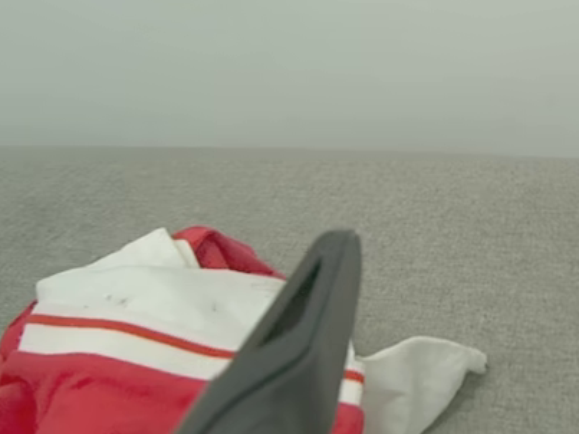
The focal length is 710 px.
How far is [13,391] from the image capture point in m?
0.260

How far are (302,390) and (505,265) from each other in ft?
0.918

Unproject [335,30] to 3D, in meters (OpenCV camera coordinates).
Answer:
(0.040, -0.165, 0.630)

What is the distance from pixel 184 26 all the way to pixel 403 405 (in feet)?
1.668

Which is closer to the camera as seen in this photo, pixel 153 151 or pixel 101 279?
pixel 101 279

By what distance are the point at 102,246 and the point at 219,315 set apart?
0.204 metres

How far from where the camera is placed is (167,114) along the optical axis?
74.9cm

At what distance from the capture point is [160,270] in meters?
0.263

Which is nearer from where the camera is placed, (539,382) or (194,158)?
(539,382)

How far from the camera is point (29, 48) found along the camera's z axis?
0.769 m

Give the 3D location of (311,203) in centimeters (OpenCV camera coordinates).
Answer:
(1.4, -0.9, 43.9)

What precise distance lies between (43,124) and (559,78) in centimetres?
53.6

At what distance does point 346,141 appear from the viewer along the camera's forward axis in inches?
27.13

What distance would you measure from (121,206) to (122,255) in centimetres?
19.0

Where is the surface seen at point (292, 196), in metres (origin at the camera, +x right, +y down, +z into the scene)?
(0.003, -0.013, 0.450)

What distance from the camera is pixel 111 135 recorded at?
793 mm

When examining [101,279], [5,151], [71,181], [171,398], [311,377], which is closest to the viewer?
[311,377]

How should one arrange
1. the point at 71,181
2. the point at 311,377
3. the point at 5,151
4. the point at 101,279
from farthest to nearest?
the point at 5,151, the point at 71,181, the point at 101,279, the point at 311,377

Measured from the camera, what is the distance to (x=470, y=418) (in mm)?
270

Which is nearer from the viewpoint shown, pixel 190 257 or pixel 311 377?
pixel 311 377

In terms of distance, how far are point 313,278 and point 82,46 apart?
692 millimetres

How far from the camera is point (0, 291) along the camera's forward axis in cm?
41.7

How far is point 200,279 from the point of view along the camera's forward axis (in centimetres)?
26.2
